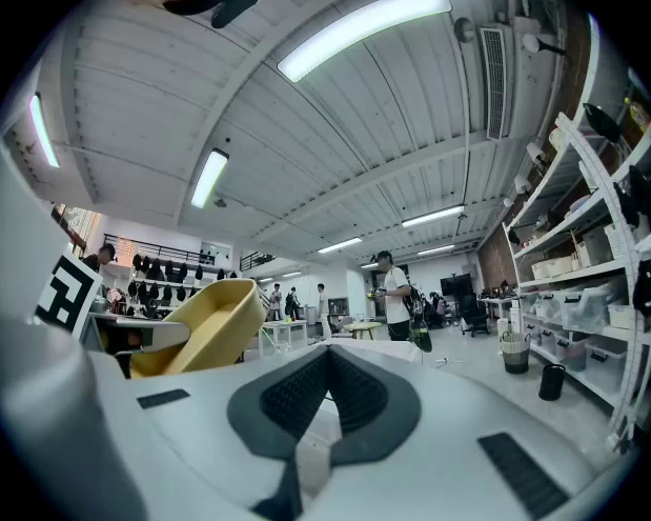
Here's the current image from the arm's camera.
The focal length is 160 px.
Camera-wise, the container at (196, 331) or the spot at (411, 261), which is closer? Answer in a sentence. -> Weighing the container at (196, 331) against the spot at (411, 261) for camera distance, the nearer is the container at (196, 331).
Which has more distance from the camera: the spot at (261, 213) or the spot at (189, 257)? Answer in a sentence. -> Of the spot at (189, 257) and the spot at (261, 213), the one with the larger depth is the spot at (189, 257).
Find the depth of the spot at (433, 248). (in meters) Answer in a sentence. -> Measured from the camera, the spot at (433, 248) is 4.72 meters away.
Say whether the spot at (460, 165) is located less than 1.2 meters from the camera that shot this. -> No.
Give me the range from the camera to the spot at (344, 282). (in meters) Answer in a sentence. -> Judging by eye, the spot at (344, 282) is 5.50 meters from the camera.
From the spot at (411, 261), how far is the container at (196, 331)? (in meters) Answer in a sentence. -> The direct distance between the spot at (411, 261) and the container at (196, 331) works out to 6.59 meters.
